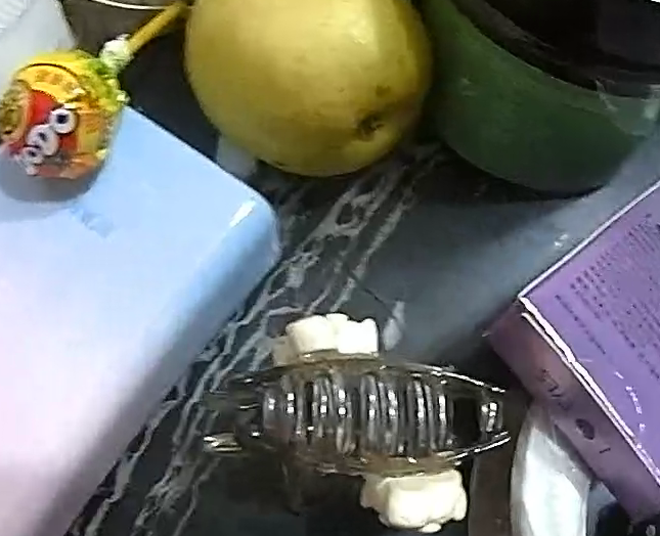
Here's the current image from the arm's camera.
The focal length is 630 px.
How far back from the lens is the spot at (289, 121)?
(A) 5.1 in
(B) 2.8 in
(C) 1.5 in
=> A
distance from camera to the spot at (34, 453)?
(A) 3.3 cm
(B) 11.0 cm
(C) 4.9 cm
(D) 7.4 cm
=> B
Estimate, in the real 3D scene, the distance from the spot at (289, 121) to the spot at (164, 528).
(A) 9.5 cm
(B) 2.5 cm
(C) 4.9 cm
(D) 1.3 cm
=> A
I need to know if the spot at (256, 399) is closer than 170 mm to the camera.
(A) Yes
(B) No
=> A
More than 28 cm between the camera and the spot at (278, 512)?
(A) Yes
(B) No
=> B
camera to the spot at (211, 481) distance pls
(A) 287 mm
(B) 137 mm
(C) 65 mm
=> B
